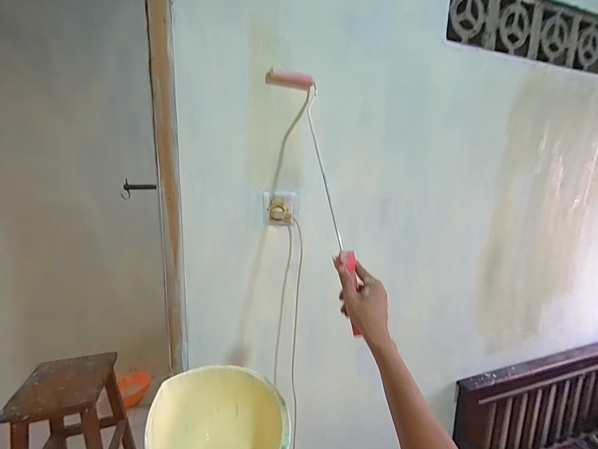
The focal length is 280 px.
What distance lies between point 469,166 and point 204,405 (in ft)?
3.303

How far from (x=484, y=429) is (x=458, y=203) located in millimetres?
1020

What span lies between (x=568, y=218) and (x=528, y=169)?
1.259 feet

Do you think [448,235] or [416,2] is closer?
[416,2]

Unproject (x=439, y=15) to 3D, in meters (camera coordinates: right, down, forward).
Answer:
(0.387, -0.577, 0.768)

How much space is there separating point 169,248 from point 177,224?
0.059 meters

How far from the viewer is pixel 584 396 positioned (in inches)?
58.81

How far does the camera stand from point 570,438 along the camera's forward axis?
148.2 centimetres

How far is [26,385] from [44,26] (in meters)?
1.790

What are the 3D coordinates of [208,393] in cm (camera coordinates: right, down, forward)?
(-18.6, 34.5, 56.7)

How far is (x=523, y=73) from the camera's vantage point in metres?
0.938

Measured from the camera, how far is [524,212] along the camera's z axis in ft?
3.602

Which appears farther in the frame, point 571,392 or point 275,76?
point 571,392

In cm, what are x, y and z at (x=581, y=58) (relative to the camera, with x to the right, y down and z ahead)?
(103.3, -60.7, 102.6)

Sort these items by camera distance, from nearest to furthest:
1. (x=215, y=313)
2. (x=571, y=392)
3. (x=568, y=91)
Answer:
(x=215, y=313) < (x=568, y=91) < (x=571, y=392)

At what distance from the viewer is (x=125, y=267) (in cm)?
214.1

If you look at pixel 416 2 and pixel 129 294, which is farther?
pixel 129 294

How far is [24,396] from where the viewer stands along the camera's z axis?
3.429 feet

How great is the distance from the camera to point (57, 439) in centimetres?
127.4

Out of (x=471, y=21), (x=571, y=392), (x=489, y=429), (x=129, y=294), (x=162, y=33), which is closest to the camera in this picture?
(x=162, y=33)

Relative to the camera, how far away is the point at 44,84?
5.262 feet

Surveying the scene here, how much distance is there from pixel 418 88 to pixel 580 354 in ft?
5.154

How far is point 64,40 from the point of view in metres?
1.510
